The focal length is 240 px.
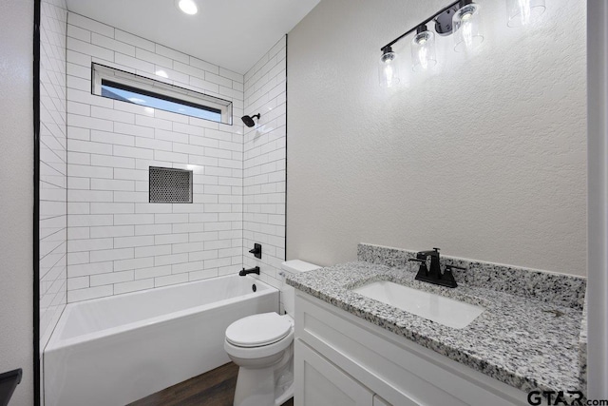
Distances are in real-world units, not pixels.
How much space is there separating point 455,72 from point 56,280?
2618 mm

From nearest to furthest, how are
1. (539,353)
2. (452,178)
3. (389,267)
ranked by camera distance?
1. (539,353)
2. (452,178)
3. (389,267)

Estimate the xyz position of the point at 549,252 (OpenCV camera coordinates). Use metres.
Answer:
(0.88, 0.18, 0.87)

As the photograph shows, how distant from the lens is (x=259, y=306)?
6.96 feet

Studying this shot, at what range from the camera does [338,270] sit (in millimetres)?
1262

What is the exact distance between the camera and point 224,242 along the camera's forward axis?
2.69 metres

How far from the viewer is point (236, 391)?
150 cm

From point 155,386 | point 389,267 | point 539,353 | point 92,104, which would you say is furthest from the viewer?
point 92,104

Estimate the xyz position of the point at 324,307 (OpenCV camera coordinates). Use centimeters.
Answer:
(8, 42, 96)

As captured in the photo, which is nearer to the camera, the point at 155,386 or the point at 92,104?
the point at 155,386

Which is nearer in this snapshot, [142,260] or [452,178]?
[452,178]

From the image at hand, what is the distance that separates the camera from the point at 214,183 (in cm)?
261

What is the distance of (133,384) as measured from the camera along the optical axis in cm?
157

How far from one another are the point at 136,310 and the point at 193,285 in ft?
1.61

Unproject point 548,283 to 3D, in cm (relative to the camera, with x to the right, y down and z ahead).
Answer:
(86, 28, 85)

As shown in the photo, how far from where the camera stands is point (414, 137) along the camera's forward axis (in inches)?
49.4

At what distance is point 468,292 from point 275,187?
169cm

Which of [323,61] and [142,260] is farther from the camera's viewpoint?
[142,260]

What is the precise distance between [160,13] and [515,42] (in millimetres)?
2391

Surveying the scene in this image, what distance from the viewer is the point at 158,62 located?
230 centimetres

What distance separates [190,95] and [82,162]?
1.16 meters

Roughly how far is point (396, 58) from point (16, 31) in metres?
1.72

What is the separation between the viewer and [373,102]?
1450 mm
